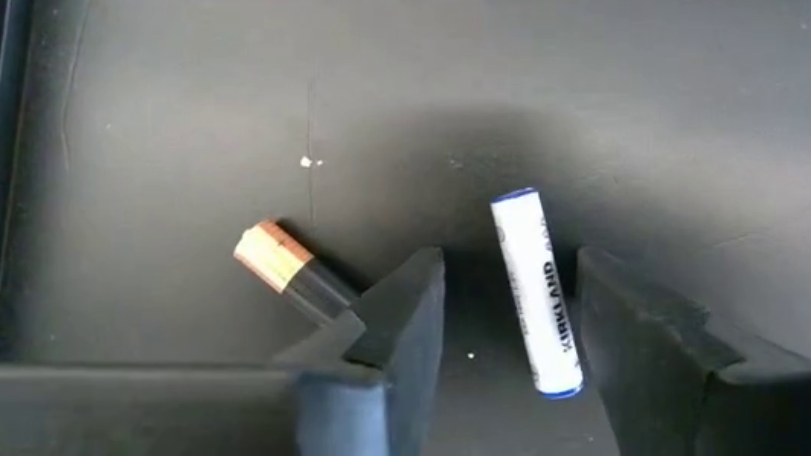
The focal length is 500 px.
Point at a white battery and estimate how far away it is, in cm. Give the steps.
Location: (535, 293)
Opposite edges: (513, 193), (563, 397)
Apparent span = sqrt((563 - 513)^2 + (397 - 193)^2) = 210 px
Real span ≈ 4.6 cm
Distance from the camera = focal length * real span / apparent span = 500 * 4.6 / 210 = 11.0 cm
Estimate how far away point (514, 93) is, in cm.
11.1
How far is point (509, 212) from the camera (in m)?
0.104
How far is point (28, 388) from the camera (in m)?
0.034
